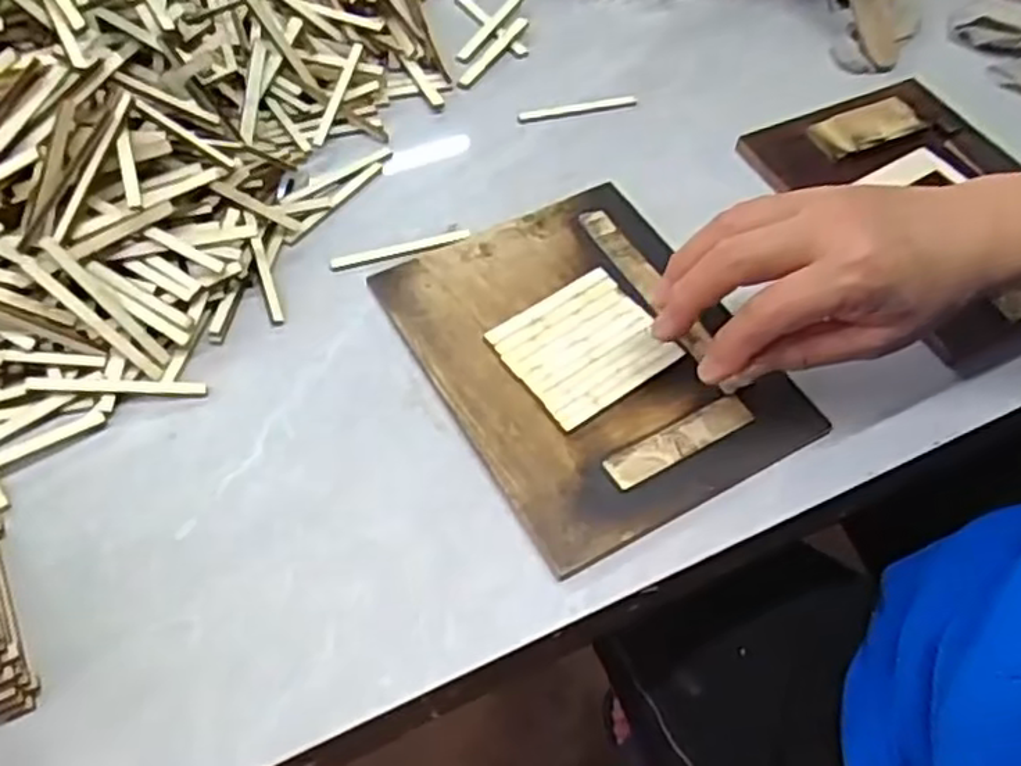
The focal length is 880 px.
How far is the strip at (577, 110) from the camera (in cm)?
57.1
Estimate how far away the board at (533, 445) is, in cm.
45.3
